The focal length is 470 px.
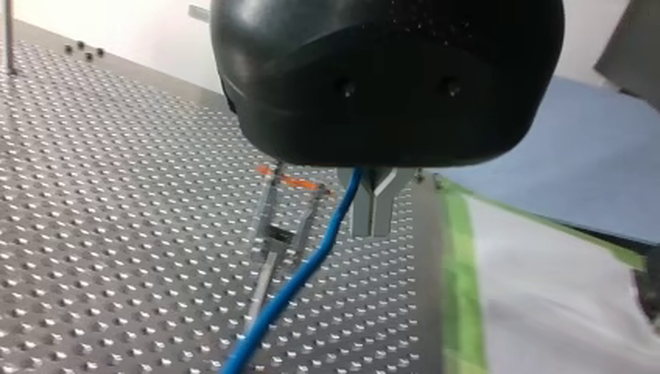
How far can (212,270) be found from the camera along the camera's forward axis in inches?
16.02

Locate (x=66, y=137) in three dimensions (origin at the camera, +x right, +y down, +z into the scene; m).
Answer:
(-0.281, -0.067, 0.496)

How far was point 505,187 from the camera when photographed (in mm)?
776

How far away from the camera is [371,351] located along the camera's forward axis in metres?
0.384

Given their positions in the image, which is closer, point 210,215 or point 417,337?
point 417,337

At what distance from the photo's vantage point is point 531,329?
0.487 m

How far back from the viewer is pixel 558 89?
1.028 meters

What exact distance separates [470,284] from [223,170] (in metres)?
0.303

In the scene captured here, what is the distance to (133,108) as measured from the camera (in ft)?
1.946

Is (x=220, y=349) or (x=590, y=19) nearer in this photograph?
(x=220, y=349)

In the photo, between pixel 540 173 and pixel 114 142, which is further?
pixel 540 173

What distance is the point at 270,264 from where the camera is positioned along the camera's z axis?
0.274 meters

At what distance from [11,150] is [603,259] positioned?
2.459 ft

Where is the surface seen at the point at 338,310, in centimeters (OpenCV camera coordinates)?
(0.3, 9.5, 41.1)

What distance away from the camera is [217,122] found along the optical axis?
0.638 metres

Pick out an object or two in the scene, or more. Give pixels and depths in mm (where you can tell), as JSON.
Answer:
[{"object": "orange-tipped metal post clip", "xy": [277, 234], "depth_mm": 266}, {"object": "thin blue cable", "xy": [308, 265]}]

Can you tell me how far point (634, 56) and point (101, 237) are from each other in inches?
48.03

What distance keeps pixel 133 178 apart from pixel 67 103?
16.0cm
